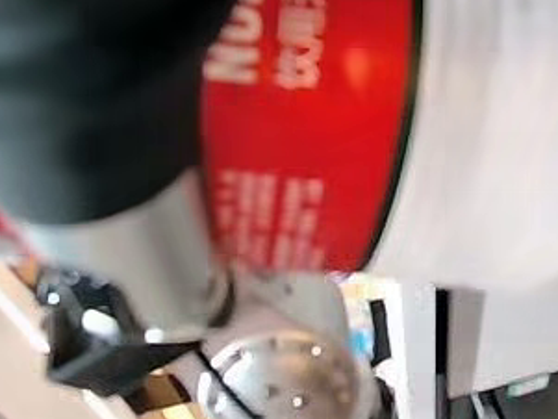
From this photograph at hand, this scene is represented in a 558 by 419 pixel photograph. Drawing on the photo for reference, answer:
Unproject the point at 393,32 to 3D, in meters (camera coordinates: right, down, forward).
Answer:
(0.017, -0.026, 0.084)

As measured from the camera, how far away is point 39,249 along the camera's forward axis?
83mm

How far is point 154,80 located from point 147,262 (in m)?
0.03

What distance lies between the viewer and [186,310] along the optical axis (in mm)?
99

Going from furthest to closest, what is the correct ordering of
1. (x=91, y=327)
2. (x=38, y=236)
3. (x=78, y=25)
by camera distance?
1. (x=91, y=327)
2. (x=38, y=236)
3. (x=78, y=25)

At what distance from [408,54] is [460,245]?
36 millimetres

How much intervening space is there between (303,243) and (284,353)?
0.543 feet

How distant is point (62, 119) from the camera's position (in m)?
0.06

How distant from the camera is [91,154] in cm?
6.7

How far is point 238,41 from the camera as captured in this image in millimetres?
84

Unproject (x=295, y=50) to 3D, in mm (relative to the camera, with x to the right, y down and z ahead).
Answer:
(2, -23, 84)

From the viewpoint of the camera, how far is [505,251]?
0.10 metres

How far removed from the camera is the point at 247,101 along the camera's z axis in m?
0.09

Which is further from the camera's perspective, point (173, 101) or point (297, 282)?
point (297, 282)

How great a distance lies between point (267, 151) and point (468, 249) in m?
0.04

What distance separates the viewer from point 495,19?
0.09 m

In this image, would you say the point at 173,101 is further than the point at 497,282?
No
